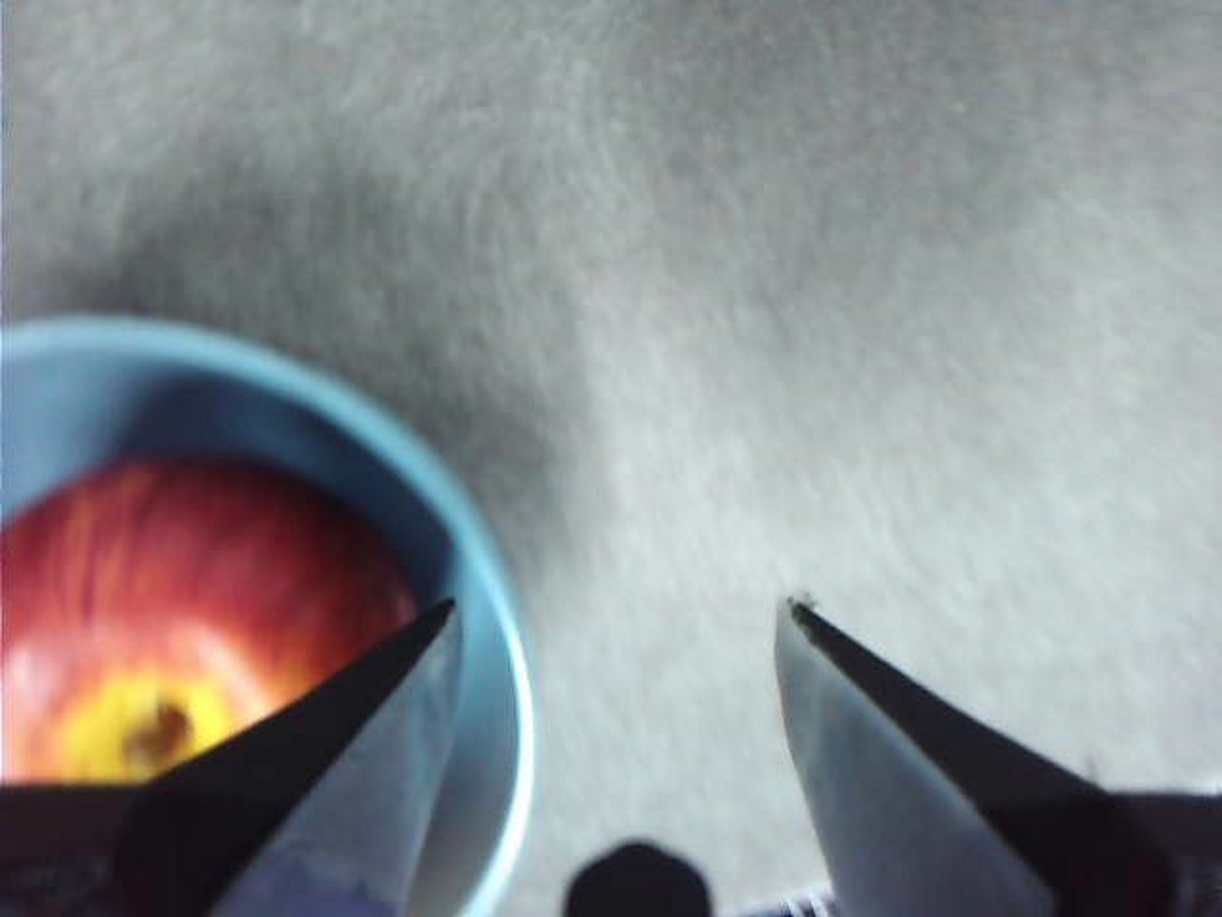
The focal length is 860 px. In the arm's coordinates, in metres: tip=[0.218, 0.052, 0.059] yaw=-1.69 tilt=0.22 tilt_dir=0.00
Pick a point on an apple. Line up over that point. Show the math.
Apple: pixel (174, 610)
Spot straight below the gripper: (631, 536)
Gap right in the picture ≈ -0.065 m
Gap up in the picture ≈ 0.004 m
Picture right, in the arm's axes = (cos(yaw), sin(yaw)) = (cos(-1.69), sin(-1.69)) = (-0.119, -0.993)
Picture up, in the arm's axes = (-sin(yaw), cos(yaw)) = (0.993, -0.119)
Move = gap right · picture right + gap up · picture up = -0.065 · (-0.119, -0.993) + 0.004 · (0.993, -0.119) = (0.012, 0.064) m
New position = tip + move = (0.218, 0.052) + (0.012, 0.064) = (0.230, 0.116) m
Length of the move = √(0.012² + 0.064²) = 0.065 m
Lined up already (within 0.02 m)? 0.065 ≥ 0.02, so no
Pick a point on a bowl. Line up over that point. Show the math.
Bowl: pixel (485, 631)
Spot straight below the gripper: (631, 536)
Gap right in the picture ≈ -0.026 m
Gap up in the picture ≈ -0.010 m
Picture right, in the arm's axes = (cos(yaw), sin(yaw)) = (cos(-1.69), sin(-1.69)) = (-0.119, -0.993)
Picture up, in the arm's axes = (-sin(yaw), cos(yaw)) = (0.993, -0.119)
Move = gap right · picture right + gap up · picture up = -0.026 · (-0.119, -0.993) + (-0.010) · (0.993, -0.119) = (-0.007, 0.027) m
New position = tip + move = (0.218, 0.052) + (-0.007, 0.027) = (0.211, 0.079) m
Length of the move = √((-0.007)² + 0.027²) = 0.028 m
Lined up already (within 0.02 m)? 0.028 ≥ 0.02, so no
